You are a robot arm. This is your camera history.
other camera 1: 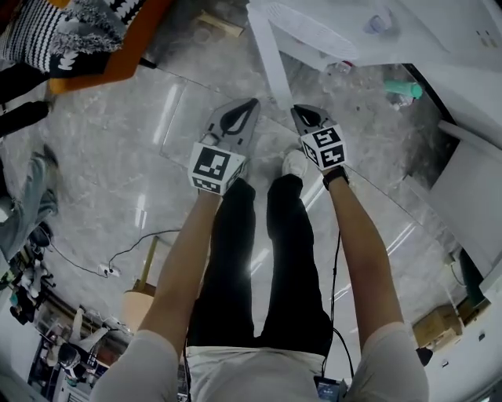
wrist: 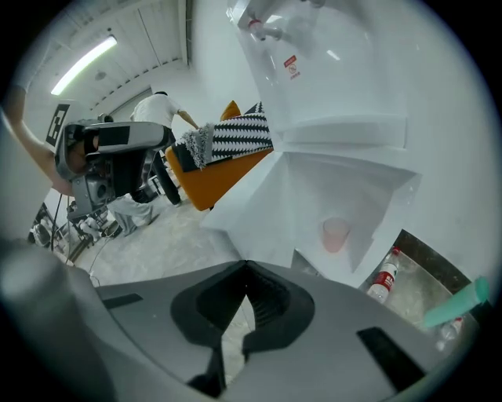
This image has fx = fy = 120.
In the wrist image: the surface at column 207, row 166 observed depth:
55.5 centimeters
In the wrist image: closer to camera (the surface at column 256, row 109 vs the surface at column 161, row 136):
the surface at column 161, row 136
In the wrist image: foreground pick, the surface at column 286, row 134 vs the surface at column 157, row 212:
the surface at column 286, row 134
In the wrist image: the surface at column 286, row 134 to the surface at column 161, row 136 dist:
22.8 centimeters
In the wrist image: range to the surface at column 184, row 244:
69.5 centimeters
